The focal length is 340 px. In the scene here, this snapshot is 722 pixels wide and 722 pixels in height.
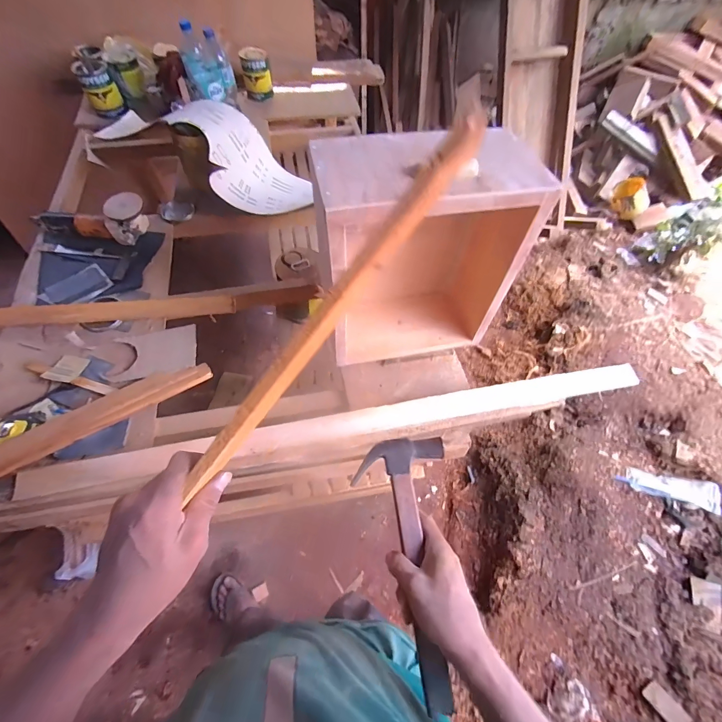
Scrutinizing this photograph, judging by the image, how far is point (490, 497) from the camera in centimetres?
129.8

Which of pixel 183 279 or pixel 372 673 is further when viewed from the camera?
pixel 183 279

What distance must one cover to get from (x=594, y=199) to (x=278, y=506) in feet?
8.248

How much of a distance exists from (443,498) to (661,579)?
2.221ft

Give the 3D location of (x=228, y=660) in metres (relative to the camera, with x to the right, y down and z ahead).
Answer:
(-0.142, 0.320, 0.363)

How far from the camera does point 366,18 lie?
6.116 feet

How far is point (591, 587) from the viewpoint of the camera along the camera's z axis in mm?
1036

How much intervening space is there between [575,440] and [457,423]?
2.841ft

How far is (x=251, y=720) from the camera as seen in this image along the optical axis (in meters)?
0.275

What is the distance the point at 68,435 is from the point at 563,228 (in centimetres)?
221.8

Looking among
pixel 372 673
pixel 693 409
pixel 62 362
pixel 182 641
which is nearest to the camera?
pixel 372 673

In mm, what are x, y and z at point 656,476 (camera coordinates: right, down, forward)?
(1042, 407, 1198)

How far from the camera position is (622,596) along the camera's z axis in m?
1.022

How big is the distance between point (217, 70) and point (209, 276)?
3.357 feet

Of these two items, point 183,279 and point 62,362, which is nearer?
point 62,362

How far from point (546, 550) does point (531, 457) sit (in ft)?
1.032

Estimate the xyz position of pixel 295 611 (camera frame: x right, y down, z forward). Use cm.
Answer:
(-22.6, 87.1, 118.2)

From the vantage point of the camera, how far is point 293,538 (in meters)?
1.245

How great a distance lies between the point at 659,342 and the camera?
148.3cm

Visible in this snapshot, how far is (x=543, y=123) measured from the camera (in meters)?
1.856

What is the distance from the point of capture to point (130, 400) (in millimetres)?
692

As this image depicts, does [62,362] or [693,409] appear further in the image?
[693,409]

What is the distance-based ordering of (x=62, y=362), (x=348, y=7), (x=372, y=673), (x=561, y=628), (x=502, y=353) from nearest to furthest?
(x=372, y=673) → (x=62, y=362) → (x=561, y=628) → (x=502, y=353) → (x=348, y=7)
